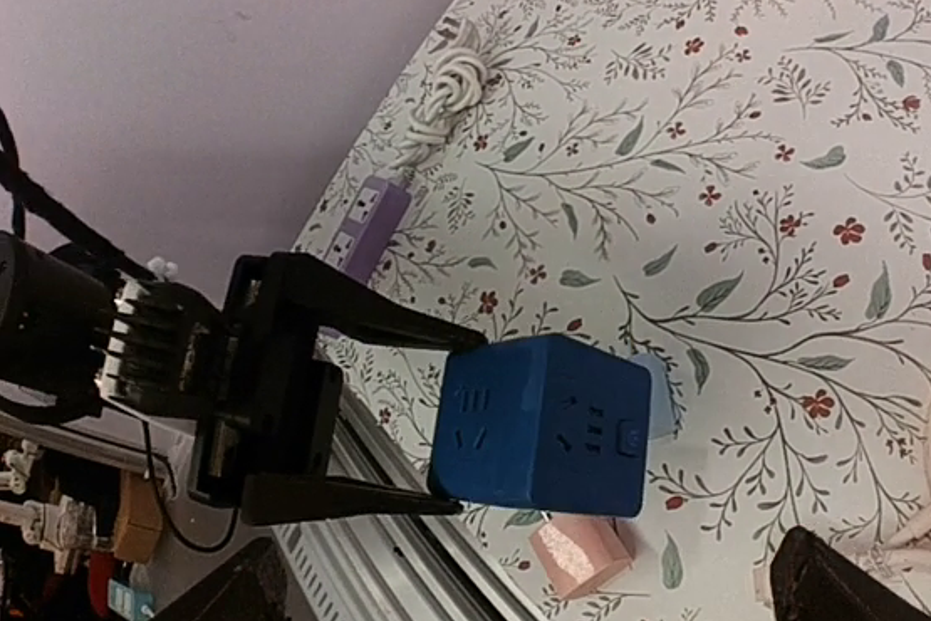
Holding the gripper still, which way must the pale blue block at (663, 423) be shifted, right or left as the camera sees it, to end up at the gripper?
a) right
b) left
b
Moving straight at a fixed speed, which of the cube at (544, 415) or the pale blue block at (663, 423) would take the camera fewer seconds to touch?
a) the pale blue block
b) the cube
b
